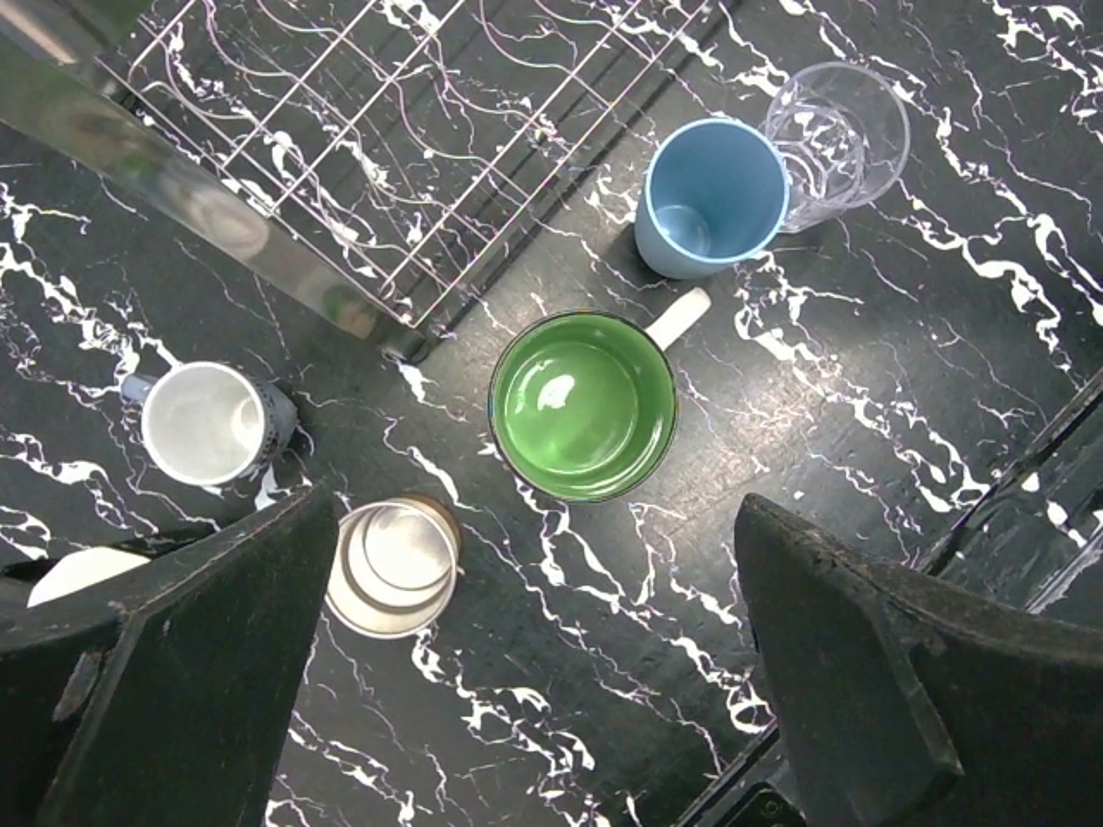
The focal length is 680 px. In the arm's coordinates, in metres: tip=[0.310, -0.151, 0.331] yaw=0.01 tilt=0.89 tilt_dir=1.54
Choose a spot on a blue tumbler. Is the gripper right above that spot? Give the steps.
Blue tumbler: pixel (714, 202)
Where the gripper would land: (516, 461)
Error right in the picture ≈ 0.127 m
Error up in the picture ≈ 0.163 m
Picture right, in the arm's axes = (cos(yaw), sin(yaw)) = (cos(0.01), sin(0.01)) = (1.000, 0.010)
Picture up, in the arm's axes = (-sin(yaw), cos(yaw)) = (-0.010, 1.000)
Move = error right · picture right + error up · picture up = 0.127 · (1.000, 0.010) + 0.163 · (-0.010, 1.000) = (0.125, 0.164) m
New position = tip + move = (0.310, -0.151) + (0.125, 0.164) = (0.435, 0.013) m
Length of the move = √(0.125² + 0.164²) = 0.206 m
Lined up (within 0.02 m)? 0.206 ≥ 0.02, so no
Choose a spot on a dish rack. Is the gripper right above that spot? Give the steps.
Dish rack: pixel (407, 133)
Where the gripper would land: (516, 461)
Error right in the picture ≈ -0.075 m
Error up in the picture ≈ 0.220 m
Picture right, in the arm's axes = (cos(yaw), sin(yaw)) = (cos(0.01), sin(0.01)) = (1.000, 0.010)
Picture up, in the arm's axes = (-sin(yaw), cos(yaw)) = (-0.010, 1.000)
Move = error right · picture right + error up · picture up = -0.075 · (1.000, 0.010) + 0.220 · (-0.010, 1.000) = (-0.077, 0.219) m
New position = tip + move = (0.310, -0.151) + (-0.077, 0.219) = (0.233, 0.068) m
Length of the move = √((-0.077)² + 0.219²) = 0.232 m
Lined up (within 0.02 m)? 0.232 ≥ 0.02, so no
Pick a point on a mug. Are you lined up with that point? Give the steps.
Mug: pixel (216, 422)
Where the gripper would land: (516, 461)
Error right in the picture ≈ -0.169 m
Error up in the picture ≈ 0.020 m
Picture right, in the arm's axes = (cos(yaw), sin(yaw)) = (cos(0.01), sin(0.01)) = (1.000, 0.010)
Picture up, in the arm's axes = (-sin(yaw), cos(yaw)) = (-0.010, 1.000)
Move = error right · picture right + error up · picture up = -0.169 · (1.000, 0.010) + 0.020 · (-0.010, 1.000) = (-0.169, 0.018) m
New position = tip + move = (0.310, -0.151) + (-0.169, 0.018) = (0.141, -0.133) m
Length of the move = √((-0.169)² + 0.018²) = 0.170 m
Lined up (within 0.02 m)? 0.170 ≥ 0.02, so no
